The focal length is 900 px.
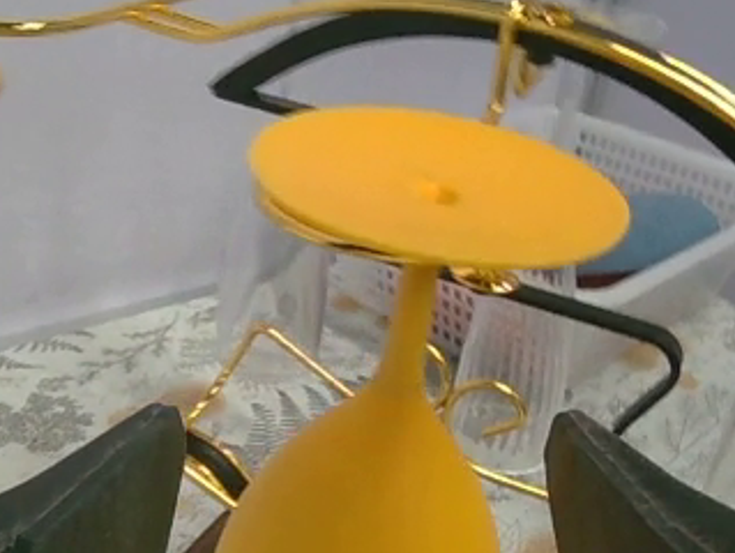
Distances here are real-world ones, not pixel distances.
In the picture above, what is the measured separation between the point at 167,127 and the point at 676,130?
48.6cm

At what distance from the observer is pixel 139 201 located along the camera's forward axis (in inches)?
25.64

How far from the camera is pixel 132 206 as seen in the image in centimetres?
64.9

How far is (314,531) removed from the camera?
0.642ft

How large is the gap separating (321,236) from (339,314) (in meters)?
0.53

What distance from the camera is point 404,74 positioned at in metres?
0.77

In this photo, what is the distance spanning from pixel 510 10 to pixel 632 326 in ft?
0.35

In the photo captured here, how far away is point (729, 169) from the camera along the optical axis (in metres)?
0.76

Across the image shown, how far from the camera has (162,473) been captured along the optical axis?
0.14 meters

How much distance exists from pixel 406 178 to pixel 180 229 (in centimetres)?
53.6

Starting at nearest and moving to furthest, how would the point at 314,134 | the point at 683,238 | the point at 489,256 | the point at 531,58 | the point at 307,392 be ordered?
the point at 489,256 → the point at 314,134 → the point at 531,58 → the point at 307,392 → the point at 683,238

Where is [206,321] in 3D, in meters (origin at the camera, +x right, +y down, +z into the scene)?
(-0.116, 0.033, 0.647)

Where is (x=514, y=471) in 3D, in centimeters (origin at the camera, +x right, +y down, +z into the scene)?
(8.8, 11.7, 53.1)

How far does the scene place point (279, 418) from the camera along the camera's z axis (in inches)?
21.78

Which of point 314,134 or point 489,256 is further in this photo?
point 314,134

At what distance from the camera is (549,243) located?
156 mm

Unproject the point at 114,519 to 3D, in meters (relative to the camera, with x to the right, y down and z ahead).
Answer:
(-0.032, 0.031, 0.113)

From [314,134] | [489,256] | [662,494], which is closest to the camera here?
[662,494]

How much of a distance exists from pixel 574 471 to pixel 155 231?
22.68 inches

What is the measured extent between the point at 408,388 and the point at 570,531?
71mm

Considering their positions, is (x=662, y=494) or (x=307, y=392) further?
(x=307, y=392)

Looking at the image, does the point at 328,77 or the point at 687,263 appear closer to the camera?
the point at 687,263

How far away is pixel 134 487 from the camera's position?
4.85 inches
